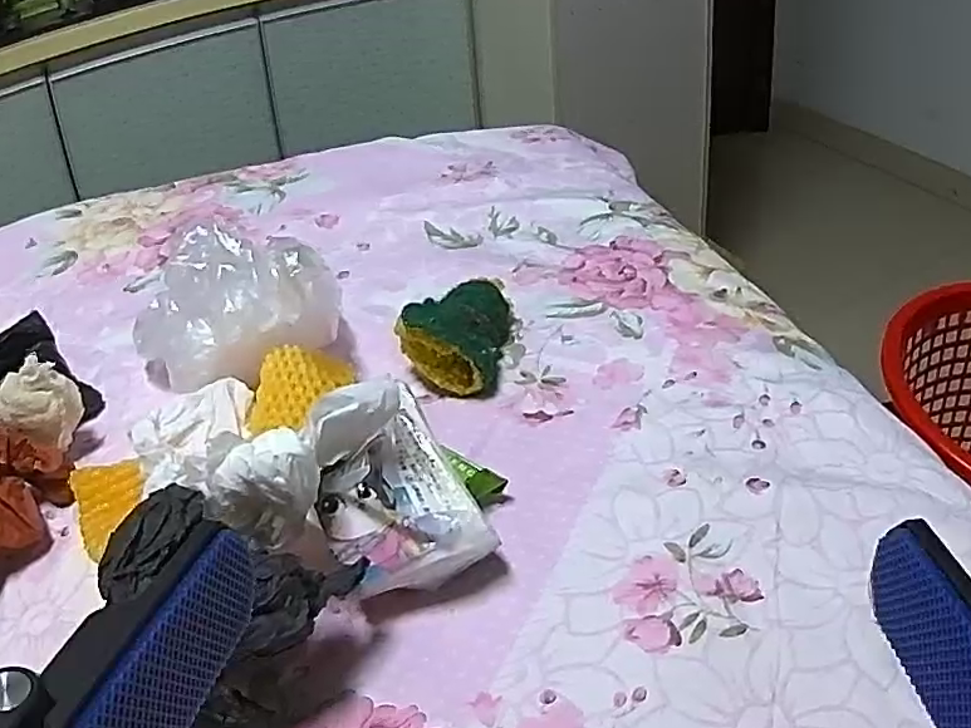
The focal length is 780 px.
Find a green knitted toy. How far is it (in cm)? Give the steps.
Position in the image: (456, 337)
Opposite edges: (443, 297), (483, 395)
Size in pixels = √((483 − 443)² + (395 − 297)²) = 106 px
Real size ≈ 4.8 cm
Distance = focal length × real size / size in pixels = 780 × 4.8 / 106 = 35.3 cm
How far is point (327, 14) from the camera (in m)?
1.171
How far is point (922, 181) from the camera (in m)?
2.160
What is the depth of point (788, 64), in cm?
248.7
